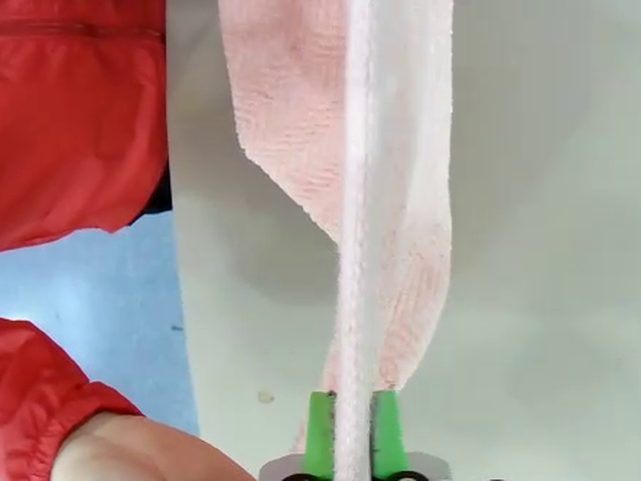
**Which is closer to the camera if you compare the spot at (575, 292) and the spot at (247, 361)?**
I'd say the spot at (575, 292).

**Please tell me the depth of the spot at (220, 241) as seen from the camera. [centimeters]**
Somewhere near 56.6 centimeters.

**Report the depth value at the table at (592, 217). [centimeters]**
Estimated at 42.4 centimeters.

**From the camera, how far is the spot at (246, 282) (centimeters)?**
Close to 56.4 centimeters.

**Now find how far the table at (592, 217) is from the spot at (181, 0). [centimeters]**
Roughly 47.1 centimeters in a straight line.

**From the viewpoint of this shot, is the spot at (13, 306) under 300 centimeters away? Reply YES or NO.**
YES

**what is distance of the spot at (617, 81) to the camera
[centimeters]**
I'd estimate 39.0 centimeters.

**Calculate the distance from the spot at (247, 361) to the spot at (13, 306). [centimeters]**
Straight line: 201.2 centimeters.

